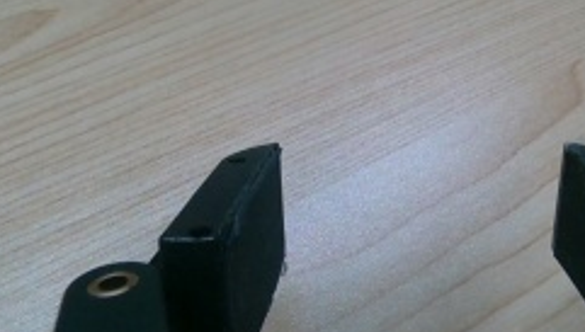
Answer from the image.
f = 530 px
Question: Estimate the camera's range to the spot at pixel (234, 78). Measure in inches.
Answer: Estimated at 6.1 in.

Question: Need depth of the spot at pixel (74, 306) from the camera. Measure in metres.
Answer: Roughly 0.067 m.

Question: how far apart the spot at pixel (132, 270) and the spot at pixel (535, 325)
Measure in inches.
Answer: approx 3.6 in

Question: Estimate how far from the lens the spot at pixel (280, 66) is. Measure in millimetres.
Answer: The spot at pixel (280, 66) sits about 157 mm away.

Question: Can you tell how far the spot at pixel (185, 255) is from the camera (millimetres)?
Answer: Looks like 71 mm.

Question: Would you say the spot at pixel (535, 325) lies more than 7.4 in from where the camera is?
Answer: no

